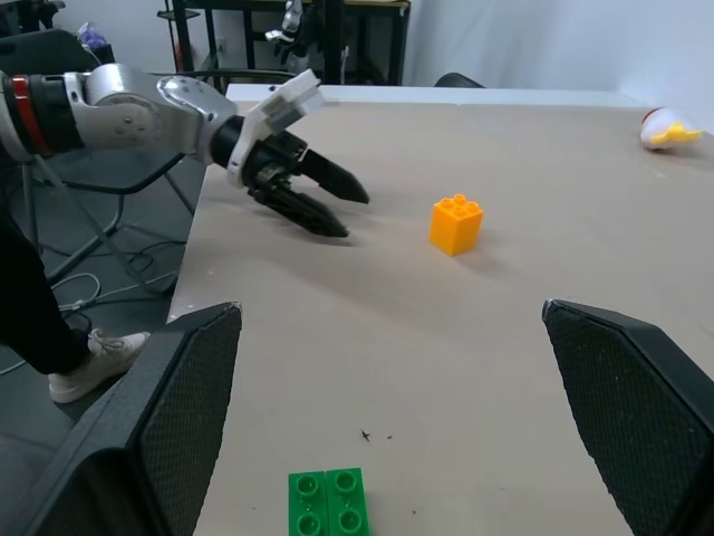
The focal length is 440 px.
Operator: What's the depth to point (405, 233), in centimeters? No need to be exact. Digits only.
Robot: 40
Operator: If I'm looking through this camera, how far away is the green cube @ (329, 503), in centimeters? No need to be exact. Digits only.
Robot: 17
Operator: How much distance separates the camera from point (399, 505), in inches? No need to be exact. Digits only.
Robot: 8
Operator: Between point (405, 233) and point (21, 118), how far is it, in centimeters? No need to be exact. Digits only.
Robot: 32
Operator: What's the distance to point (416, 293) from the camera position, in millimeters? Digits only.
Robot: 334
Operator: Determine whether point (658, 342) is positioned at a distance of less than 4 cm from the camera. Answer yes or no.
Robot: No.
